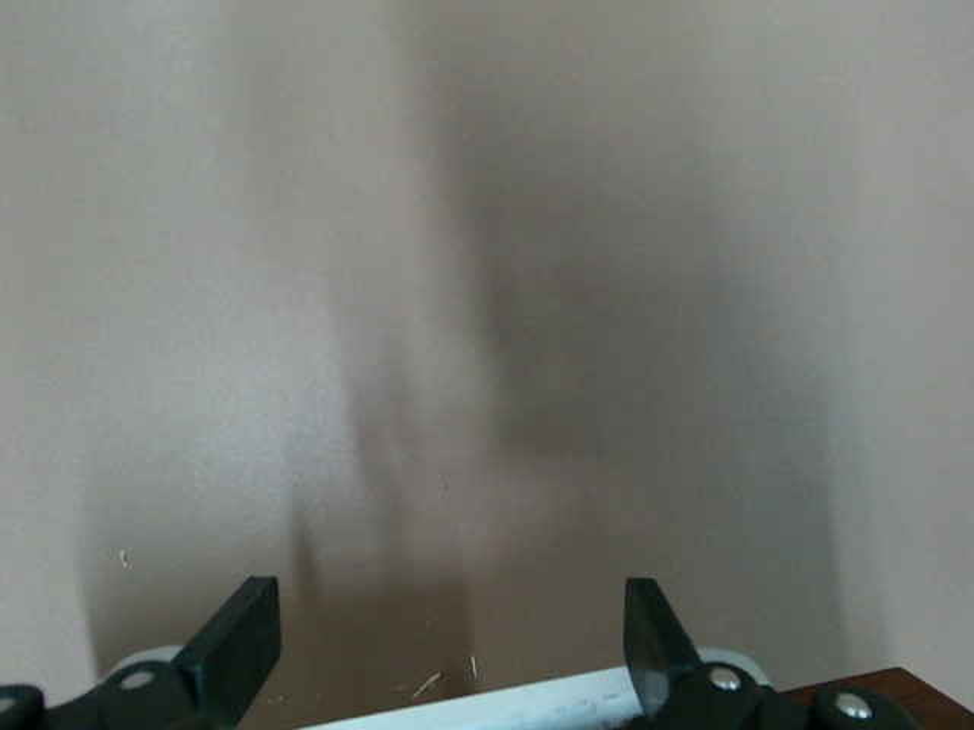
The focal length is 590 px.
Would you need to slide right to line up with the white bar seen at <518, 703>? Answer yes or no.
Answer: yes
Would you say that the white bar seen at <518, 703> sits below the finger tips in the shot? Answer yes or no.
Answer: yes
